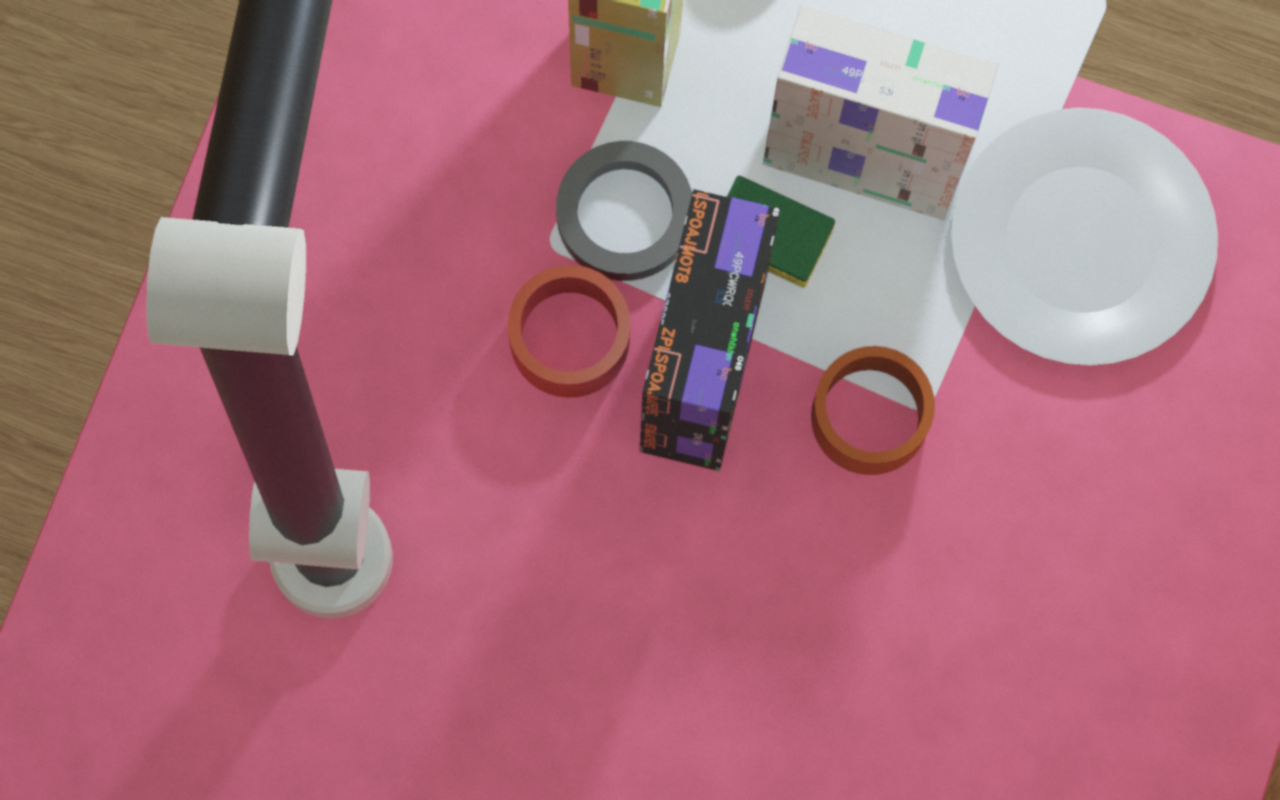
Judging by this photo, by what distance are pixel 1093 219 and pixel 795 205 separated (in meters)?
0.241

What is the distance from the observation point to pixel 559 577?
7.736 feet

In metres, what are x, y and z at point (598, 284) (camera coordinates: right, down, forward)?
(-0.032, -0.090, 2.361)

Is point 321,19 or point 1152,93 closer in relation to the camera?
point 321,19

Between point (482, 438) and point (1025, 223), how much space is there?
46.6 cm

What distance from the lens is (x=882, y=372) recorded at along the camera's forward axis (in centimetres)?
239.5

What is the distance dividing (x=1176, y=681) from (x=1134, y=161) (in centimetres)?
41.7

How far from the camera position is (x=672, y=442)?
7.589ft

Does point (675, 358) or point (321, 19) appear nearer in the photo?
point (321, 19)

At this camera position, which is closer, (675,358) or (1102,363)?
(675,358)

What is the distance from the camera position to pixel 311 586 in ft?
7.608

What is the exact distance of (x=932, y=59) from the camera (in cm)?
222.5

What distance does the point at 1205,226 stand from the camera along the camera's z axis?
240.9cm

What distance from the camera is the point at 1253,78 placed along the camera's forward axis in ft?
10.907

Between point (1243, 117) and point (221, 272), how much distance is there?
190.5 cm

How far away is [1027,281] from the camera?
2409mm

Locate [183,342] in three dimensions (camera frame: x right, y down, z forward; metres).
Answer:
(-0.252, -0.032, 1.668)
